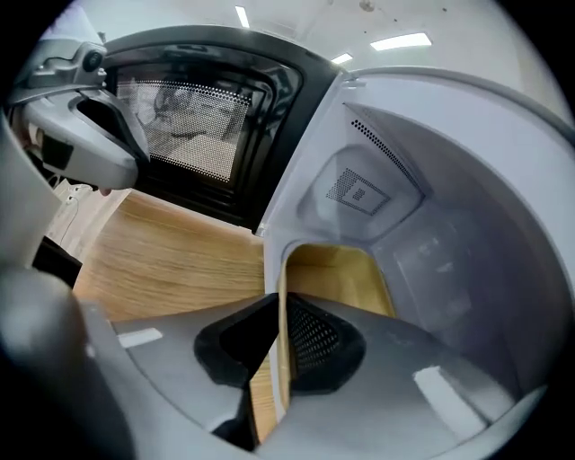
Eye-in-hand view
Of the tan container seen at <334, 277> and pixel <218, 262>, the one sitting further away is pixel <218, 262>.
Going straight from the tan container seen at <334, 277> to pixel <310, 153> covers 13.6 centimetres.
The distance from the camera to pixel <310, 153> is 12.8 centimetres.
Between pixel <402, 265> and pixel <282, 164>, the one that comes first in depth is pixel <282, 164>.
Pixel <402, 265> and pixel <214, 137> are 40.4 centimetres apart.
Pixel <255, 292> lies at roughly 17.9 centimetres from the camera.
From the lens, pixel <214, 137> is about 13.1 centimetres away.
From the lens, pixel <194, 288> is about 14.5 centimetres away.
